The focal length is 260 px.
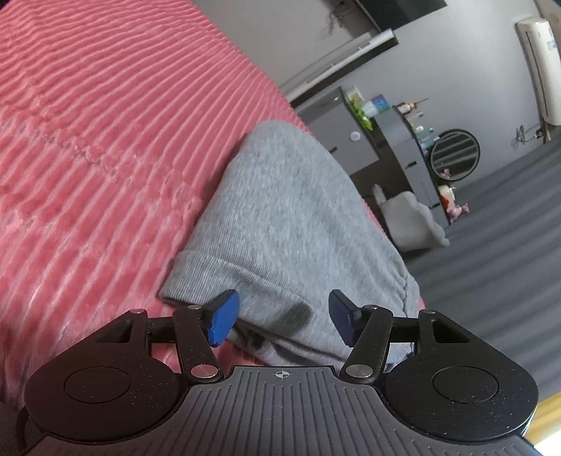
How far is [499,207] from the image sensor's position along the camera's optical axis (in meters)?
1.341

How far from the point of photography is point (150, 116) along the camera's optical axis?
0.631 feet

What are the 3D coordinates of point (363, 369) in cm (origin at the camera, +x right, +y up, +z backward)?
(2.2, -3.7, -6.3)

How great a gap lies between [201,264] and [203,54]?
323 mm

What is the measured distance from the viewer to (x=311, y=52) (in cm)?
136.9

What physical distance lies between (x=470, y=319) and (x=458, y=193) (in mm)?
1036

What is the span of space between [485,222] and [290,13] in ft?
5.937

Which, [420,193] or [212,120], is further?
[420,193]

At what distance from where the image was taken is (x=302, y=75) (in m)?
1.480

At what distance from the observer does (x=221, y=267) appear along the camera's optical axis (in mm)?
153

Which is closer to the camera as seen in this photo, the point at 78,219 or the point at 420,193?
the point at 78,219

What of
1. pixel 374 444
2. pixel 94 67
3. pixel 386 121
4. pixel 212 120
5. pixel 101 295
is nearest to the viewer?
pixel 374 444

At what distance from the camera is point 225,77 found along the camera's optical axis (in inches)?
12.80

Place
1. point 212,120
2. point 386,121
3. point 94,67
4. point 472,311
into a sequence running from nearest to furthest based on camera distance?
point 94,67 → point 212,120 → point 472,311 → point 386,121

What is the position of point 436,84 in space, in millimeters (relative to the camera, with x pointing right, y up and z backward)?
(959, 954, -1277)

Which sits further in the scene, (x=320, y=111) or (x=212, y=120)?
(x=320, y=111)

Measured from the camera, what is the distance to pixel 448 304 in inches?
50.02

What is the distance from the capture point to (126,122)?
0.556ft

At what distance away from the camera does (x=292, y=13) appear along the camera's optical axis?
119.1cm

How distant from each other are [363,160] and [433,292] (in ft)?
2.916

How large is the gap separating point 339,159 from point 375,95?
0.523m

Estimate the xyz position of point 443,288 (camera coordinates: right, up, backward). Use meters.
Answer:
(0.950, -0.318, -1.361)

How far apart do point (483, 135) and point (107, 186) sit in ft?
6.934
